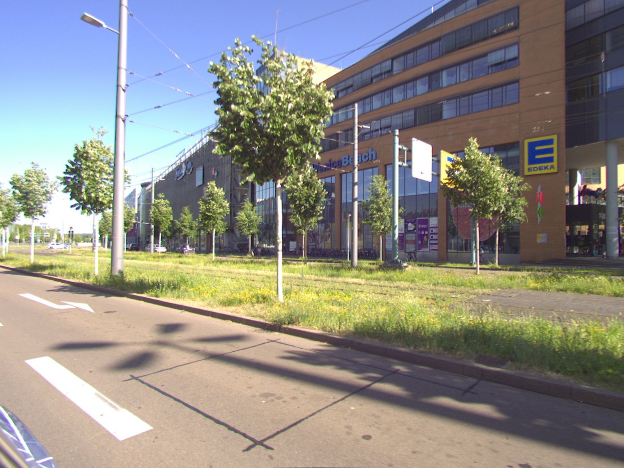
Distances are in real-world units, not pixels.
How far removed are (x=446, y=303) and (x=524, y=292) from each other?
453 centimetres

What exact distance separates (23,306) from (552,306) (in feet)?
43.1

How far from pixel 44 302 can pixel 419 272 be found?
1512 cm

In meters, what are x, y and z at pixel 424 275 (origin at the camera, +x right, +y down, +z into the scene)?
(5.19, 1.88, 17.82)

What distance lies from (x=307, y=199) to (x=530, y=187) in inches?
806

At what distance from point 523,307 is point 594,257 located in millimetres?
30387

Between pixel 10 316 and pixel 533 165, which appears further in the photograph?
pixel 533 165

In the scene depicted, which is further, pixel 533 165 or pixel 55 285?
pixel 533 165

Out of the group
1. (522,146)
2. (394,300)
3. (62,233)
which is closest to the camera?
(394,300)

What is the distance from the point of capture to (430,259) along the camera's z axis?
129 feet

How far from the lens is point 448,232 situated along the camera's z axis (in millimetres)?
38070

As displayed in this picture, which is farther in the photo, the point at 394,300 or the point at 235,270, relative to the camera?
the point at 235,270

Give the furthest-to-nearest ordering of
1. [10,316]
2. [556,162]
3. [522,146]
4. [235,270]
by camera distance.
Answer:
[522,146], [556,162], [235,270], [10,316]

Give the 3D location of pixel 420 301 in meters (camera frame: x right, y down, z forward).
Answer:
(3.14, 1.89, 11.16)

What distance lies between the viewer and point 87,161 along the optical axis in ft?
51.5

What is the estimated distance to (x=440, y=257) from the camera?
3804cm

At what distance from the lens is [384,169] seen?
43900 millimetres

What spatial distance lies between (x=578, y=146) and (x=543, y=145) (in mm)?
3910

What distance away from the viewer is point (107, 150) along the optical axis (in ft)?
53.0

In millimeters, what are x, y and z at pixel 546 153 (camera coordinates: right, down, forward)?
(19271, -6458, 31465)

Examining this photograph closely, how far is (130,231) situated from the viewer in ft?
161

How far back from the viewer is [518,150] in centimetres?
3310

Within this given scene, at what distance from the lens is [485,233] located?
35.3m
